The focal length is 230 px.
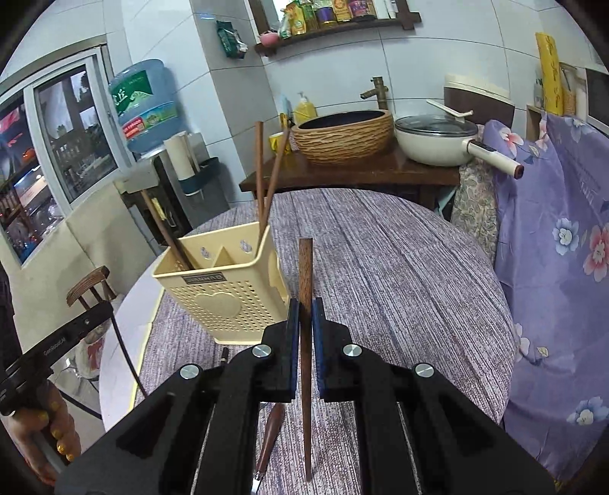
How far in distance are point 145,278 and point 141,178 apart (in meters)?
0.469

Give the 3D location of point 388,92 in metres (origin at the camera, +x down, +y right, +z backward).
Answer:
(-0.687, 0.374, -0.836)

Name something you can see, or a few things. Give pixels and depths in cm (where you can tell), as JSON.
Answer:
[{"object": "wooden chopstick", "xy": [305, 266]}, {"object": "dark wooden counter", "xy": [342, 171], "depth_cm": 71.9}, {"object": "brown-handled utensil", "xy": [272, 434], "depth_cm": 19.7}, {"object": "floral purple cloth", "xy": [551, 266]}, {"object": "woven-pattern basin", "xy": [342, 135], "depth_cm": 66.2}, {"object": "white lidded pan", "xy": [437, 140], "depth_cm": 52.0}]

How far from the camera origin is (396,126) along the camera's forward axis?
630 mm

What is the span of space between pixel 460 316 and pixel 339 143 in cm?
60.5

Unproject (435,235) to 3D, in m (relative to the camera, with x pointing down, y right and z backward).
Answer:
(-0.020, 0.246, -0.394)

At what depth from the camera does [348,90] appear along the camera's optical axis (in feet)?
2.951

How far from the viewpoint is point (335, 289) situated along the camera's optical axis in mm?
358

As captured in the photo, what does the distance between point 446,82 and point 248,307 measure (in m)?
0.988

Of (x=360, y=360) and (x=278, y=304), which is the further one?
(x=278, y=304)

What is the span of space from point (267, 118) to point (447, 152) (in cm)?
84.1

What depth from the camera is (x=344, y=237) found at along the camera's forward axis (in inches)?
17.84

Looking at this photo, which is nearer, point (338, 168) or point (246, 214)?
point (246, 214)

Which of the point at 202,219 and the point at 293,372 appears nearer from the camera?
the point at 293,372

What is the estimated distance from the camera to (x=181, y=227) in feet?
2.813

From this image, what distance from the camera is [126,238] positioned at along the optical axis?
2.846ft

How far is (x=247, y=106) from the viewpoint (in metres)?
0.877

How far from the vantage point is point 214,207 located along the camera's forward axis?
989 mm
